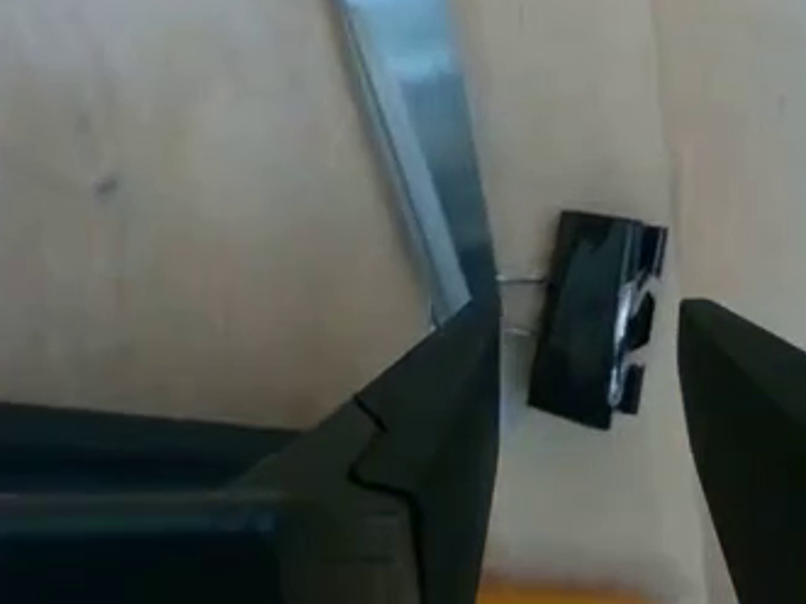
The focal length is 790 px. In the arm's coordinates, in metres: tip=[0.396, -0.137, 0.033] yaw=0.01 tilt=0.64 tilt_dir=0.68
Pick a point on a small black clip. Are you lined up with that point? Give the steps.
Small black clip: at (600, 317)
Spot straight below the gripper: (521, 321)
Error right in the picture ≈ 0.009 m
Error up in the picture ≈ 0.001 m
Picture right, in the arm's axes = (cos(yaw), sin(yaw)) = (cos(0.01), sin(0.01)) = (1.000, 0.010)
Picture up, in the arm's axes = (-sin(yaw), cos(yaw)) = (-0.010, 1.000)
Move = error right × picture right + error up × picture up = 0.009 × (1.000, 0.010) + 0.001 × (-0.010, 1.000) = (0.009, 0.001) m
Target = tip + move = (0.396, -0.137) + (0.009, 0.001) = (0.405, -0.136) m
Length of the move = √(0.009² + 0.001²) = 0.009 m
Lined up (within 0.02 m)? 0.009 < 0.02, so yes
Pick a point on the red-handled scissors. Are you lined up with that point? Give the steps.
Red-handled scissors: at (395, 45)
Spot straight below the gripper: (521, 321)
Error right in the picture ≈ -0.024 m
Error up in the picture ≈ 0.041 m
Picture right, in the arm's axes = (cos(yaw), sin(yaw)) = (cos(0.01), sin(0.01)) = (1.000, 0.010)
Picture up, in the arm's axes = (-sin(yaw), cos(yaw)) = (-0.010, 1.000)
Move = error right × picture right + error up × picture up = -0.024 × (1.000, 0.010) + 0.041 × (-0.010, 1.000) = (-0.024, 0.041) m
Target = tip + move = (0.396, -0.137) + (-0.024, 0.041) = (0.372, -0.096) m
Length of the move = √((-0.024)² + 0.041²) = 0.048 m
Lined up (within 0.02 m)? 0.048 ≥ 0.02, so no
